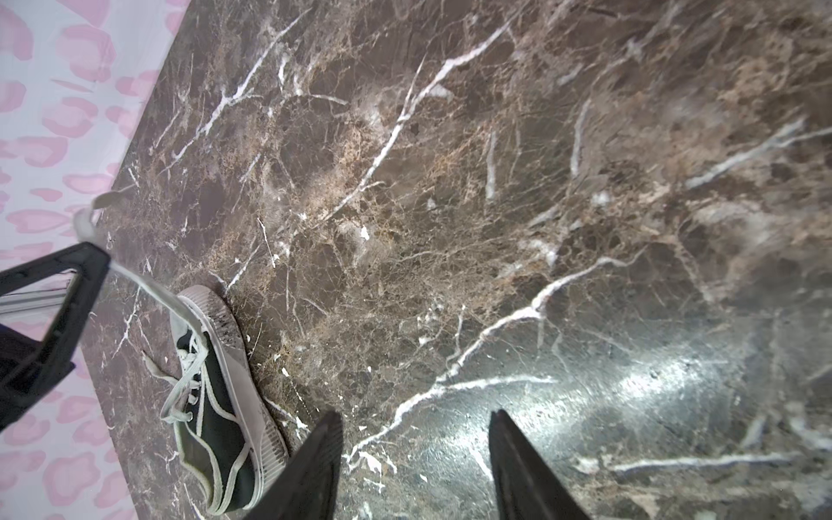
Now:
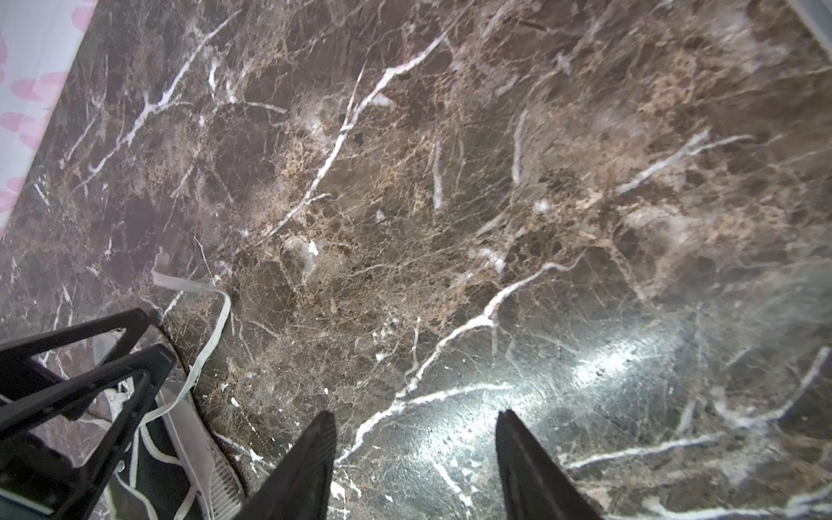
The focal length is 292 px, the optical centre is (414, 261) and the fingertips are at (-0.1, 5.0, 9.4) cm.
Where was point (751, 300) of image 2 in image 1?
out of view
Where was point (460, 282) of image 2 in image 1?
[508, 272]
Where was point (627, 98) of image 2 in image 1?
[706, 86]
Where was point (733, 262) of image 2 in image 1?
[824, 267]
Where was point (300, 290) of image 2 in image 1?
[350, 272]
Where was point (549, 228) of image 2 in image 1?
[607, 222]
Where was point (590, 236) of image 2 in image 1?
[653, 232]
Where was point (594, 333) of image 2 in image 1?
[651, 333]
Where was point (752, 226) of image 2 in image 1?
out of view
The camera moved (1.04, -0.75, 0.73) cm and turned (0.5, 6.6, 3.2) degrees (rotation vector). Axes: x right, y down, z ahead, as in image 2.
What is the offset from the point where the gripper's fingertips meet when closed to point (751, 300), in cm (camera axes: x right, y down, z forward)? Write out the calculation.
Match in image 1: out of view, so can't triangulate
Depth by eye ~ 15.3 cm
Right of the camera ~ 17.8 cm
Down from the camera ~ 1.9 cm
From the fingertips = (right, down, depth) - fingertips = (17.8, 1.9, 15.3) - (-0.1, 5.0, 9.4) = (17.9, -3.1, 5.9) cm
Would closing now pinch that exact spot? no
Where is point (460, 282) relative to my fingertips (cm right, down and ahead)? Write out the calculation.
Match in image 1: (508, 272)
Lens distortion: small, but non-square pixels can throw off triangulation
Depth by eye ~ 20.5 cm
Right of the camera = (x - centre x) * depth / focal length = (460 - 414) * 20.5 / 292 = 3.2 cm
Down from the camera = (y - centre y) * depth / focal length = (282 - 261) * 20.5 / 292 = 1.5 cm
From the fingertips = (right, down, depth) - fingertips = (3.2, 1.5, 20.5) - (-0.1, 5.0, 9.4) = (3.3, -3.5, 11.1) cm
Would closing now pinch that exact spot? no
